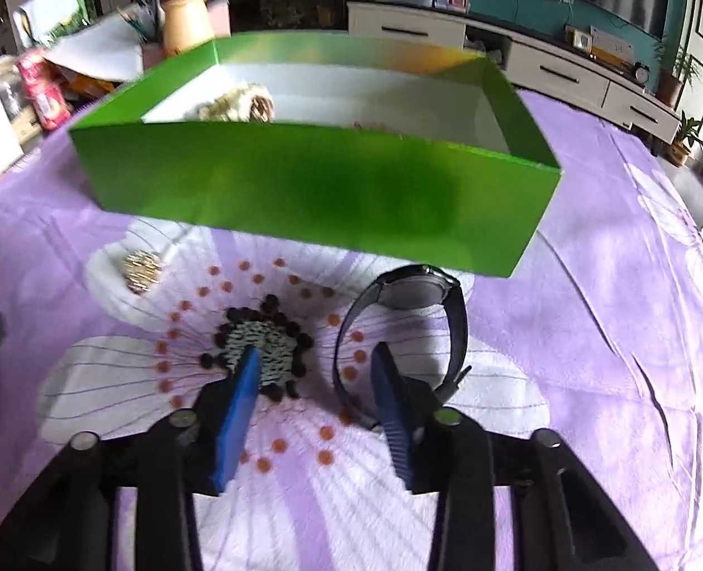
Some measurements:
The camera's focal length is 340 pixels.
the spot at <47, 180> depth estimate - 224 mm
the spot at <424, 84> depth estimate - 277 mm
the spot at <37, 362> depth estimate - 126 mm
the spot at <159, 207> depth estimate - 185 mm
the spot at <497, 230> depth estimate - 154 mm
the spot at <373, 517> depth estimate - 109 mm
